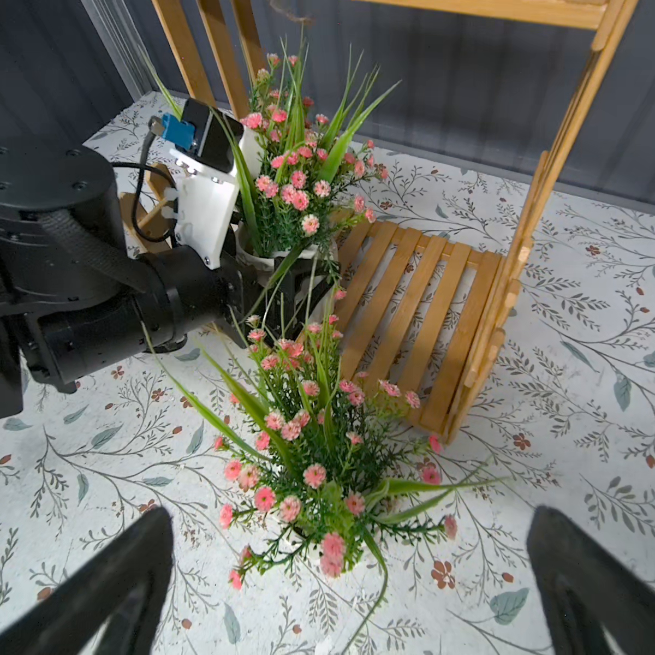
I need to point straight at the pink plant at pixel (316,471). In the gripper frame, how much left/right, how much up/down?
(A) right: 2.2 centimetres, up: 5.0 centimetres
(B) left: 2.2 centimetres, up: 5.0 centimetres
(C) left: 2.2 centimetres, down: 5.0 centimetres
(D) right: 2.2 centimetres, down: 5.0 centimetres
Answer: (C) left: 2.2 centimetres, down: 5.0 centimetres
